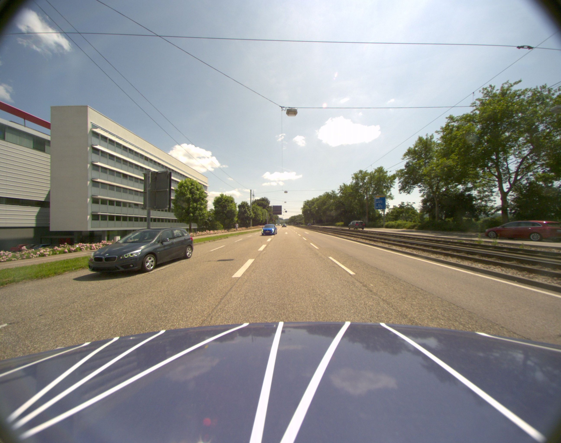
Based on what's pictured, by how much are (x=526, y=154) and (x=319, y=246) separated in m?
28.8

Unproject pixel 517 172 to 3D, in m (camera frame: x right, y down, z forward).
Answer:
(26.55, -5.80, 22.18)

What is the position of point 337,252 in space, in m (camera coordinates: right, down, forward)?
(3.05, 1.56, 10.82)

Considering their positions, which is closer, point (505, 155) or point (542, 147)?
point (542, 147)

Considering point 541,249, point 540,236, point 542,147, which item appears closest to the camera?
point 541,249

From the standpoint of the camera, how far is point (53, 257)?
11.6m

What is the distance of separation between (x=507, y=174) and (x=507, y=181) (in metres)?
2.86

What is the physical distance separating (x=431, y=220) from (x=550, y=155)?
52.1 ft

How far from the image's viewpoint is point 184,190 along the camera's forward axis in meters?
26.3

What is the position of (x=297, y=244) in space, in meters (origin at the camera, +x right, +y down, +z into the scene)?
(1.18, 1.58, 14.84)

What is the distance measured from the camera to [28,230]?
1683 inches

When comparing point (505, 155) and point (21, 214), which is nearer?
point (505, 155)

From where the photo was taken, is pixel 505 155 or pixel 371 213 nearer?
pixel 505 155

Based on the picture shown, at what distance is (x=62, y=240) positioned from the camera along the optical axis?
48859 mm

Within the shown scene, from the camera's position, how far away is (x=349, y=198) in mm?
57385

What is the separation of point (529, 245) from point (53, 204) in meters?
66.0

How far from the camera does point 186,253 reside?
945 cm

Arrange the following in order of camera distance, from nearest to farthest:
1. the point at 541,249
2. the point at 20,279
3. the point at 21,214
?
the point at 20,279 < the point at 541,249 < the point at 21,214

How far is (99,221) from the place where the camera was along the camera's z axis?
1610 inches

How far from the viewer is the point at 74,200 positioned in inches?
1532

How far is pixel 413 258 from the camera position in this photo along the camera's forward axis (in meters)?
8.41

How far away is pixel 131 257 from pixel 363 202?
192ft

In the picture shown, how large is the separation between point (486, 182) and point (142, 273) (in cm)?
3897
